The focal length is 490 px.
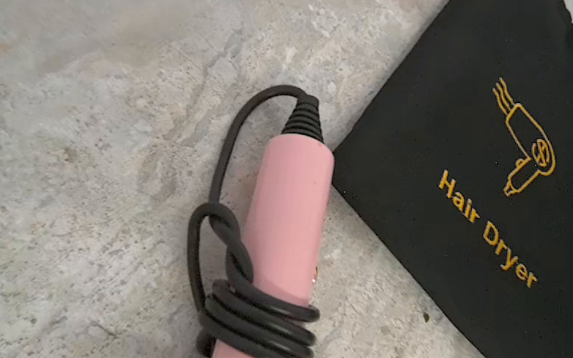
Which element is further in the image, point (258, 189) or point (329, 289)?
point (329, 289)

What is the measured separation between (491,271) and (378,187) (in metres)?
0.091

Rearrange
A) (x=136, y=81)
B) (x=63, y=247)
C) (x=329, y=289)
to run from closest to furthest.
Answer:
(x=63, y=247)
(x=136, y=81)
(x=329, y=289)

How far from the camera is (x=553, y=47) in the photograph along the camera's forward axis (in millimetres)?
349

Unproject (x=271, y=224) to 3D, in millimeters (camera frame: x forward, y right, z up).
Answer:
(197, -6, -17)

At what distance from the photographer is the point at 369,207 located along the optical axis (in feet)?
0.827

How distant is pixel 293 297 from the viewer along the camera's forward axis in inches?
7.42

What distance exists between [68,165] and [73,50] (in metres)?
0.049

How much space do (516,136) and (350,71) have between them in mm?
127

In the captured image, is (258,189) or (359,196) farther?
(359,196)

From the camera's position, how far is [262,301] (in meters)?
0.175

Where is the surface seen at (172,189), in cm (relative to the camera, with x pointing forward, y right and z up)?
(21.8, -5.1, -0.4)

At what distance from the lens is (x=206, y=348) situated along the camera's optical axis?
206mm

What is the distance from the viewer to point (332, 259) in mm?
248

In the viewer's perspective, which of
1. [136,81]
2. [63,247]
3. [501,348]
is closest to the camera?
[63,247]

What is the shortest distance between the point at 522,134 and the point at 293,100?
16.8cm

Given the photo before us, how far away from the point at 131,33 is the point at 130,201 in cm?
7.5

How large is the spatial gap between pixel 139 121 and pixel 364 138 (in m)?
0.113

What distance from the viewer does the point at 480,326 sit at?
0.899 feet

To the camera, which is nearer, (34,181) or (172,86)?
(34,181)

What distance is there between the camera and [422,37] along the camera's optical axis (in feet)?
0.988

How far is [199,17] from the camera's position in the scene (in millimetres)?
244

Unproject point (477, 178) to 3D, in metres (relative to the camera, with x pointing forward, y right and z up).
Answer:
(0.300, 0.115, 0.000)
